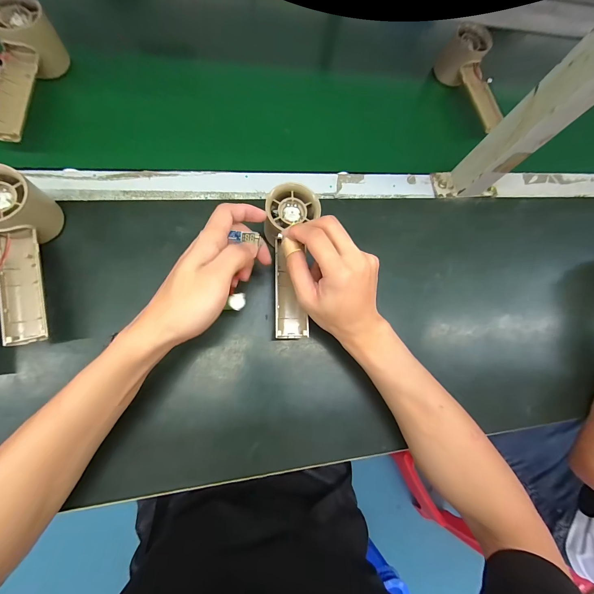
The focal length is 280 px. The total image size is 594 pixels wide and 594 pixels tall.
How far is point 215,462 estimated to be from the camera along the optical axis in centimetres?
27.5

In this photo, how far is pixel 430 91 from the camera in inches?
18.81

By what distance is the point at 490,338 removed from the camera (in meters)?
0.359

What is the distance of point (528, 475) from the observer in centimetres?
51.9

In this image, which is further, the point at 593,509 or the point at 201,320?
the point at 593,509

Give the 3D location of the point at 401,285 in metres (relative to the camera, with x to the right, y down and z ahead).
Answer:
(0.135, -0.016, 0.363)

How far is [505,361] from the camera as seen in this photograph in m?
0.354

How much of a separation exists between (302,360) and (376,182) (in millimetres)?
254

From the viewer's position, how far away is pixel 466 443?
10.41 inches

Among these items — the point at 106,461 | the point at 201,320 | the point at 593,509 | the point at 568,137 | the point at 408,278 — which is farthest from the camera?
the point at 568,137

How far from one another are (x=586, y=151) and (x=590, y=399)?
61.2 cm

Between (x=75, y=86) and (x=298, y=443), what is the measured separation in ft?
2.069

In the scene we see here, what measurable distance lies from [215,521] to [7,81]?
53.7 cm

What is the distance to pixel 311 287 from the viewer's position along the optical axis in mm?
253

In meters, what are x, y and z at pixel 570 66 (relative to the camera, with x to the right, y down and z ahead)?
(0.242, -0.204, 0.247)

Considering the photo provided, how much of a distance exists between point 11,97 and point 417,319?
1.694 ft

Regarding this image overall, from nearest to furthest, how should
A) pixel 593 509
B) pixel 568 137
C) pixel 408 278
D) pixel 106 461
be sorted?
pixel 106 461
pixel 408 278
pixel 593 509
pixel 568 137

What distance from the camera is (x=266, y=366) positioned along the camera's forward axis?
12.06 inches

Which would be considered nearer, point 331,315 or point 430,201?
point 331,315

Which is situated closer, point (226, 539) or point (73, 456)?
point (73, 456)

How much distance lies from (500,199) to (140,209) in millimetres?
480

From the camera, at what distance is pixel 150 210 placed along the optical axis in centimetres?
31.9

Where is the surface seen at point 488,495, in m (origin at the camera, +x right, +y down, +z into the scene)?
(0.173, 0.179, 0.253)
